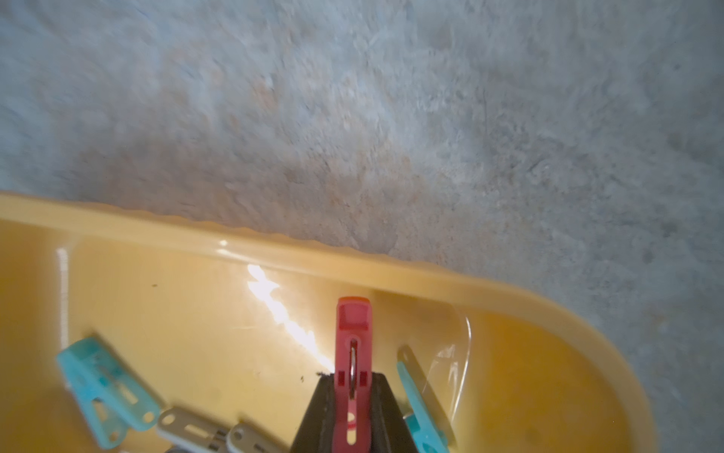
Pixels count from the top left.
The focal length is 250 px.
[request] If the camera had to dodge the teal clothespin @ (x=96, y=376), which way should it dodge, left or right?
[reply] Right
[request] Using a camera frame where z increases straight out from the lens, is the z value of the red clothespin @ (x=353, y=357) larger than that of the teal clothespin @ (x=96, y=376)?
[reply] No
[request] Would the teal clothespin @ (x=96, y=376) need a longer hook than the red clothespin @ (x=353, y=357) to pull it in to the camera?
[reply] Yes
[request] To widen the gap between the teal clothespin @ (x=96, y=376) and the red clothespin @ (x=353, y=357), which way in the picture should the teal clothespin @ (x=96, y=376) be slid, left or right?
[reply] Left
